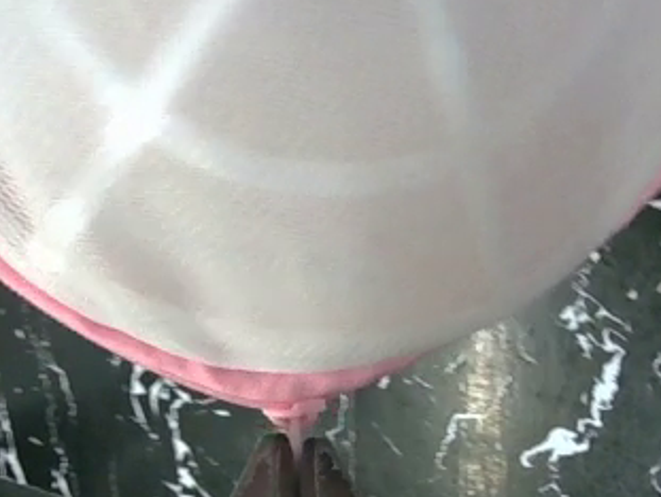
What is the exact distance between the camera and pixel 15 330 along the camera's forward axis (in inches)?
15.23

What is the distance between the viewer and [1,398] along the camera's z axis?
0.403 meters

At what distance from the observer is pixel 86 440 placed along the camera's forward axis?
0.375m

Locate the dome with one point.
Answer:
[258, 86]

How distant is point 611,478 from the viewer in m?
0.251

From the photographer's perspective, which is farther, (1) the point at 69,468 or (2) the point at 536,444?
(1) the point at 69,468

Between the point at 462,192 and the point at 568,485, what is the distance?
174 millimetres

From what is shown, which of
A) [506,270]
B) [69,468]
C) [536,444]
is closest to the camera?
[506,270]

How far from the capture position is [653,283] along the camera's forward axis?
23.6 centimetres

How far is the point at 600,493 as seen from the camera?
25.3 centimetres

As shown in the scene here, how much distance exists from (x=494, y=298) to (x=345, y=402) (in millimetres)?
183

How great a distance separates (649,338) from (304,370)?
0.147 m

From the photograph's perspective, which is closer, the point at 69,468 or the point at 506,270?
the point at 506,270

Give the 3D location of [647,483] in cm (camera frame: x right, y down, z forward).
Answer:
(9.5, 7.0, 24.5)

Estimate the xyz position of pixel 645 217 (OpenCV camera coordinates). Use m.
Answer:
(0.087, -0.008, 0.235)

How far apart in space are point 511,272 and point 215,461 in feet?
0.798

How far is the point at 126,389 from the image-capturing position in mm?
355

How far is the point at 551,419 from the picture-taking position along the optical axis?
258 millimetres
